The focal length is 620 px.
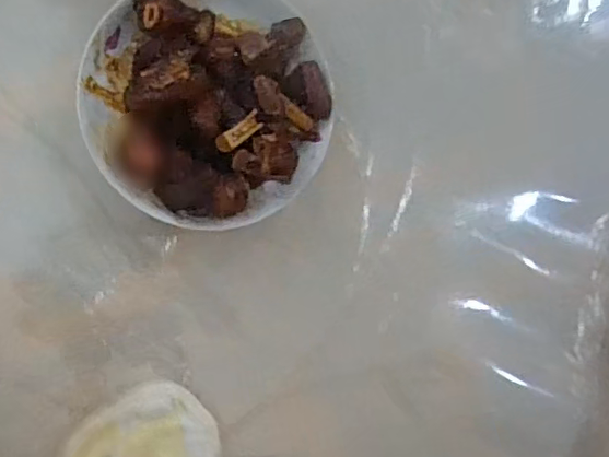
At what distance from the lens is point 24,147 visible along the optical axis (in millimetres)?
380

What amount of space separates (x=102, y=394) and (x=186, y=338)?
0.067 meters

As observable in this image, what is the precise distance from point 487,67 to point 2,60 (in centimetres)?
35.8

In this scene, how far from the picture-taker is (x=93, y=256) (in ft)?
1.291

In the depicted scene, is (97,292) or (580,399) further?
(580,399)

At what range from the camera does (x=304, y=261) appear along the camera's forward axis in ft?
1.458

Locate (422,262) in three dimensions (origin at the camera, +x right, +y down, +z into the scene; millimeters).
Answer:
(81, 26, 479)

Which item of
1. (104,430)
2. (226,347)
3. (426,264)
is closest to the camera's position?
(104,430)

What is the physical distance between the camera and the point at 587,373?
0.514 m

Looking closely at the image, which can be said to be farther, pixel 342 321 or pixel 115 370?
pixel 342 321

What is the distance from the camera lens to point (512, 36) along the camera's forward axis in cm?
51.7

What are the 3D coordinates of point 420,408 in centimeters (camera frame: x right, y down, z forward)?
(7.8, 12.9, 46.2)

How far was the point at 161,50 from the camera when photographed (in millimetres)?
379

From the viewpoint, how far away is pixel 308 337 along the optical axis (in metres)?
0.443

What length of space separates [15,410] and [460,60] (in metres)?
0.411

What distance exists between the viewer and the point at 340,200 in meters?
0.458

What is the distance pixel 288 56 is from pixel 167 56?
0.083m

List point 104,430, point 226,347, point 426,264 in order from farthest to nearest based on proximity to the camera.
point 426,264 > point 226,347 > point 104,430

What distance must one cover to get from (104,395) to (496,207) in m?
0.327

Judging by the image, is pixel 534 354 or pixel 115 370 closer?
pixel 115 370

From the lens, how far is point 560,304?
51.3 centimetres

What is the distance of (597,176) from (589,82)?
0.072 m

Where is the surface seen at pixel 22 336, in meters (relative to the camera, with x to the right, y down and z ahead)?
(-0.185, 0.071, 0.374)
